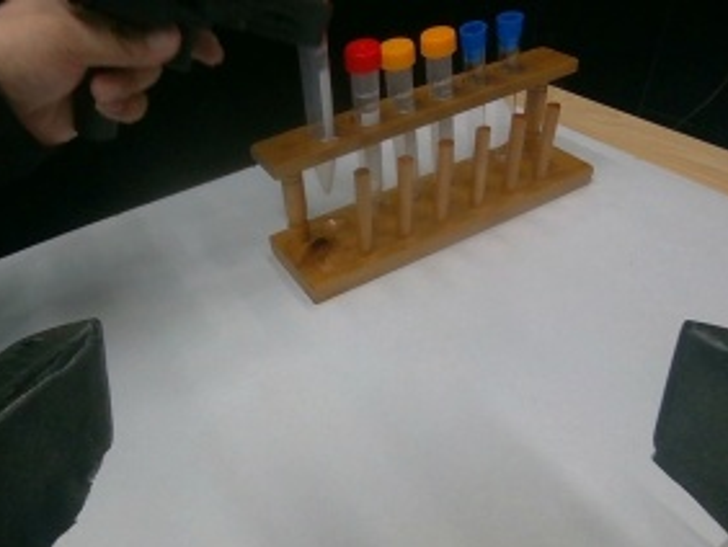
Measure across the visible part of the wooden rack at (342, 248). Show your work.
True span ≈ 19.2 cm
Edges: (291, 221), (552, 132)
Span in the image = √((552 − 291)² + (221 − 132)²) = 276 px
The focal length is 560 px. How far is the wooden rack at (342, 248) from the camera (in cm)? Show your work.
Distance from the camera = focal length × true span / span in the image = 560 × 19.2 / 276 = 39.0 cm
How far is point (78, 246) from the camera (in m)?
0.43
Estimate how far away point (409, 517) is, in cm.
25.0
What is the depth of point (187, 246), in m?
0.42
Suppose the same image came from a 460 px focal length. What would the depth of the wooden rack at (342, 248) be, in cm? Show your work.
Distance from the camera = focal length × true span / span in the image = 460 × 19.2 / 276 = 32.0 cm
